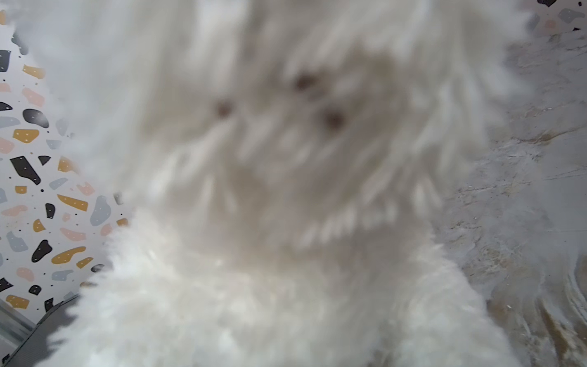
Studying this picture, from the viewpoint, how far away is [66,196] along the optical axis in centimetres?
55.4

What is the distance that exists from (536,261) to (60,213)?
765mm

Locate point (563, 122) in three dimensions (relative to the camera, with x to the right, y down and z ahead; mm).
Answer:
(338, -73, 368)

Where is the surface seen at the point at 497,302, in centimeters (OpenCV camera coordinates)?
(17.6, 9.6, 25.4)

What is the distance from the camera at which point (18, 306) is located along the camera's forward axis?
56.5 centimetres

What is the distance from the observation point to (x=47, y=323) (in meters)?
0.53

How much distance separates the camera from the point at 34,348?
46.7 centimetres

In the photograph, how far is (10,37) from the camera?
1.530 ft

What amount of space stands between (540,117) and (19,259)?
0.94 metres

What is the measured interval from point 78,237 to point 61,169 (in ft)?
0.46

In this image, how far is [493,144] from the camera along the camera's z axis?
40.1 cm

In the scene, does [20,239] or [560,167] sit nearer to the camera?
[560,167]

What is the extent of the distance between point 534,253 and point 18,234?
2.709ft

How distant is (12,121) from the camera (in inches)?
19.45

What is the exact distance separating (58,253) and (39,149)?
0.21m

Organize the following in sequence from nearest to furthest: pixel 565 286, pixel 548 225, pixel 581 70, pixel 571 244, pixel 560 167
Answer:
pixel 565 286 → pixel 571 244 → pixel 548 225 → pixel 560 167 → pixel 581 70

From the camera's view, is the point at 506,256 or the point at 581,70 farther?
the point at 581,70

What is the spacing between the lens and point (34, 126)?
0.51m

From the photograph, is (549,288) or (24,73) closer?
(549,288)

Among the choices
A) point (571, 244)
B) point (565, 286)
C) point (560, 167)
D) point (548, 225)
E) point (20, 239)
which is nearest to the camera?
point (565, 286)

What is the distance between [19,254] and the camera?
0.55m

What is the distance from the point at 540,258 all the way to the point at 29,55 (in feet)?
2.61

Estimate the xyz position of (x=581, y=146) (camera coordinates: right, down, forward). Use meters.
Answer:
(0.320, -0.040, 0.328)
